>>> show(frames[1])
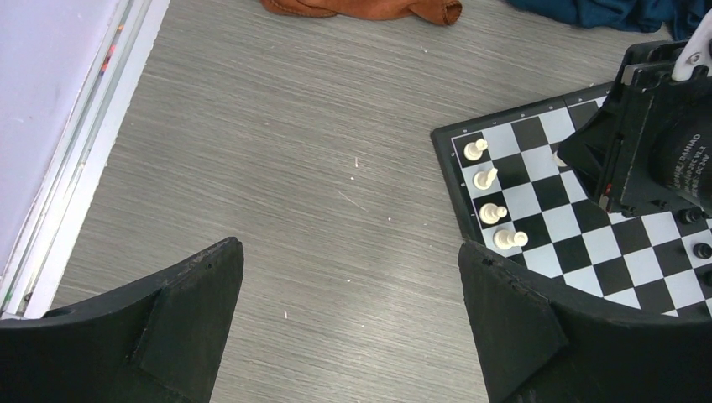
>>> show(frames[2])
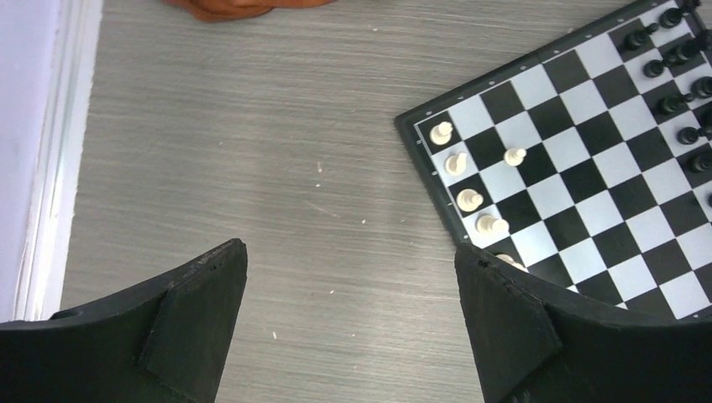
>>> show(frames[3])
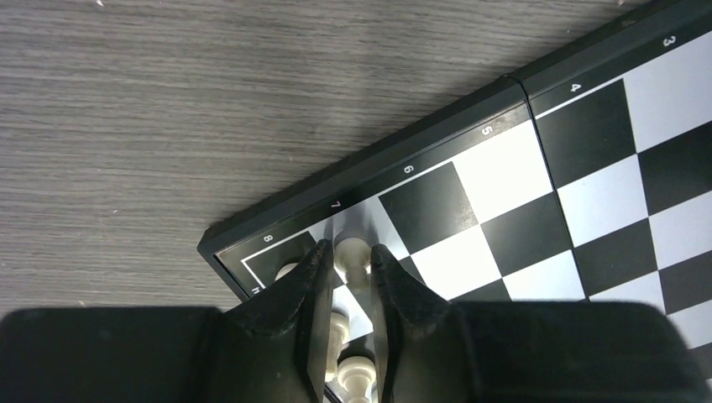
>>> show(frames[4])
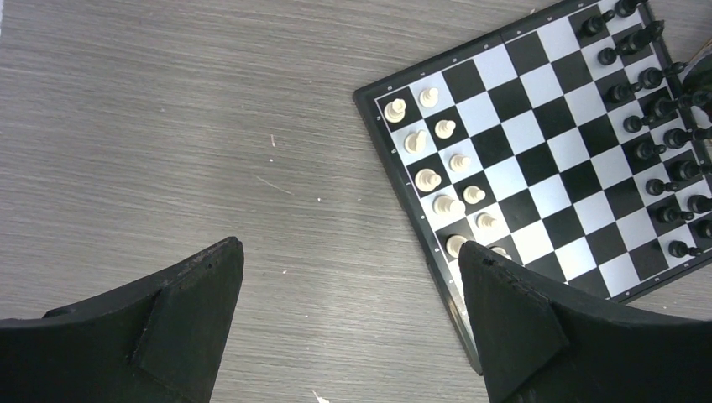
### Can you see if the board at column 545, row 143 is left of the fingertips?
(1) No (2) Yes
1

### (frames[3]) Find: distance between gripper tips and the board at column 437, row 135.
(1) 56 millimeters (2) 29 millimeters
1

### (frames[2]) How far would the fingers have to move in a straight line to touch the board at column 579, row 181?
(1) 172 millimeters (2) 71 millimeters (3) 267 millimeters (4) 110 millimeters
3

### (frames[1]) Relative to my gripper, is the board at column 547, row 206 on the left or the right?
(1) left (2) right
2

